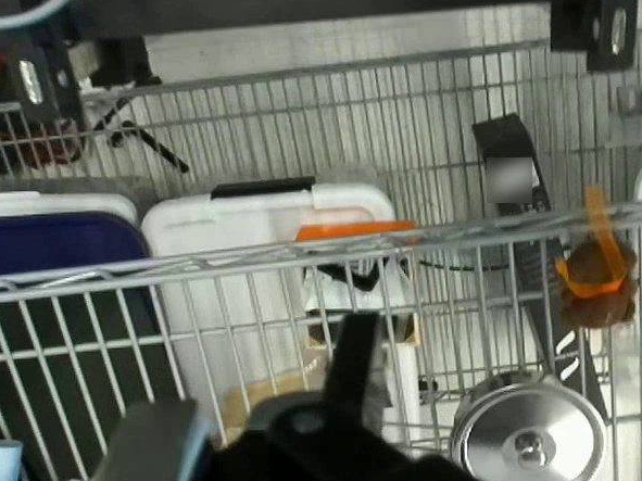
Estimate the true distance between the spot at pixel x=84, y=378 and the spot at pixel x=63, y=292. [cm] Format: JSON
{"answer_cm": 7.1}
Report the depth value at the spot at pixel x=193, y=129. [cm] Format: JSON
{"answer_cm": 112.1}
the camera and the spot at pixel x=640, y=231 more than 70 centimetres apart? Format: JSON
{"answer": false}
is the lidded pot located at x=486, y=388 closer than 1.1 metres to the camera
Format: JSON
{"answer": true}
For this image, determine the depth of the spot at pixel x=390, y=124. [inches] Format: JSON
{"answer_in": 42.4}
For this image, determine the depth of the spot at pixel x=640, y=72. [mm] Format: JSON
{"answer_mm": 980}
